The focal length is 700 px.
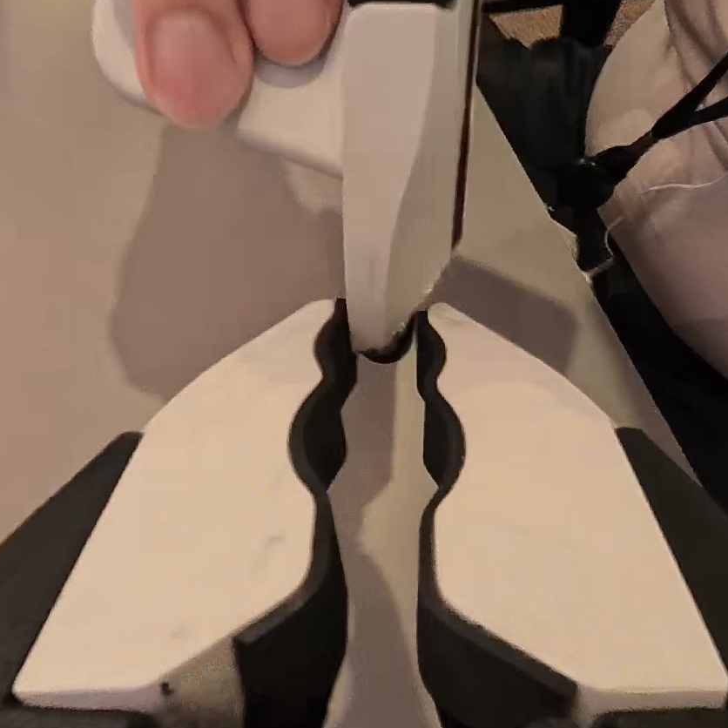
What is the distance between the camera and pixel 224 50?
101 mm

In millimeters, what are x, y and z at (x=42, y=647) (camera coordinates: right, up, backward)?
(-30, -27, -68)

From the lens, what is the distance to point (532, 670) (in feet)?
0.213

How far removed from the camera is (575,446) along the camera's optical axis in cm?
9.2

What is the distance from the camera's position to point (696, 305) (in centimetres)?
41.5

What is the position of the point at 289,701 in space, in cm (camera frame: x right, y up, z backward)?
(-0.8, -3.6, -7.5)

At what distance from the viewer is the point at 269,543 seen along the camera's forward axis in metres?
0.078

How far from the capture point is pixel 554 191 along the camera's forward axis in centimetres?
50.3

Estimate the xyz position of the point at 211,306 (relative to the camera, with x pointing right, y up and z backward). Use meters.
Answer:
(-0.067, 0.026, -0.316)

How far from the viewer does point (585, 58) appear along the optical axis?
0.540 metres

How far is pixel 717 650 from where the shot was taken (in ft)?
0.218

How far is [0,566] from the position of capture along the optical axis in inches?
3.00
